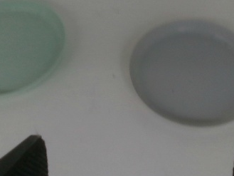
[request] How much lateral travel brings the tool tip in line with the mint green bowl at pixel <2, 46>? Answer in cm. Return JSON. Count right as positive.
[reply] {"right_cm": -19.7}
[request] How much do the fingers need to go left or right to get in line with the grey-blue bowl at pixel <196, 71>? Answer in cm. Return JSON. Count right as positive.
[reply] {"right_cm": 9.7}
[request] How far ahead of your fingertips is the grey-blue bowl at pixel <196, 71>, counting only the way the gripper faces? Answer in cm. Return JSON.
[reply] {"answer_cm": 34.5}
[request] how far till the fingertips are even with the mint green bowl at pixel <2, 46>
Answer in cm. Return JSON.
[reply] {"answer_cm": 38.0}
